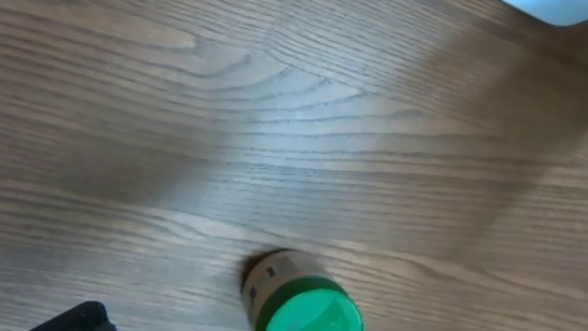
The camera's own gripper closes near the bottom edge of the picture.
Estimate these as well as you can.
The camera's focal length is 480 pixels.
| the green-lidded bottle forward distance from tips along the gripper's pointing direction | 147 mm |
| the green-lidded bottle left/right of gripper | Left |
